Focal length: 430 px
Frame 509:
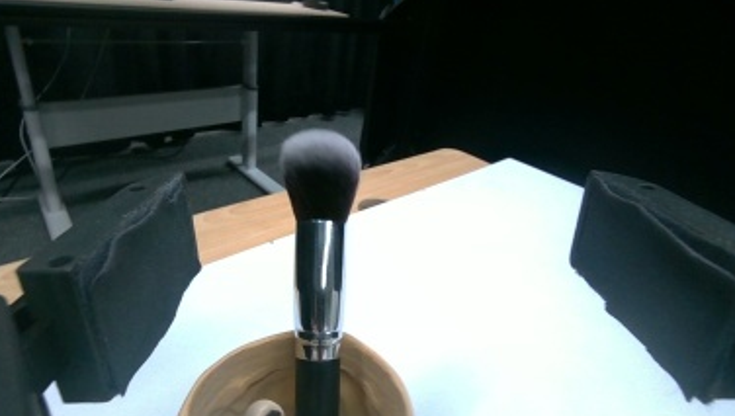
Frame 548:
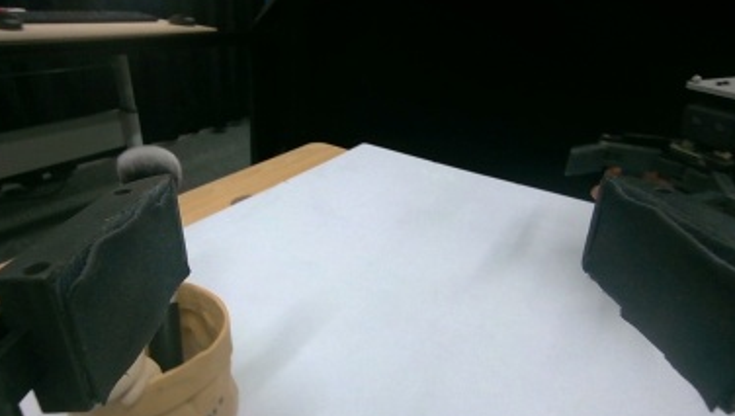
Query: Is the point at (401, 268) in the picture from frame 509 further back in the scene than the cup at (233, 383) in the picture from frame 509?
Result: Yes.
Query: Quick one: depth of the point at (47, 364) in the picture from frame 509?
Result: Around 6.1cm.
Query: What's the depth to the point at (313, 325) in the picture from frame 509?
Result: Around 10.0cm.
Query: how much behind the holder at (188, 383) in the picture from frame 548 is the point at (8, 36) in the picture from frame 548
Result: Around 76.4cm.
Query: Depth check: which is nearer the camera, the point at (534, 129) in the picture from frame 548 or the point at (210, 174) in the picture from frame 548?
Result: The point at (534, 129) in the picture from frame 548.
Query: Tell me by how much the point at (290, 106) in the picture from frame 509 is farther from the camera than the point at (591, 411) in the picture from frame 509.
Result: Around 220.5cm.
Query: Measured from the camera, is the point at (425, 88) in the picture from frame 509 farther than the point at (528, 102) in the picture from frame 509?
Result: Yes.
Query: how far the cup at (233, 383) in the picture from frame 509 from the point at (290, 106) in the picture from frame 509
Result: Around 242.8cm.
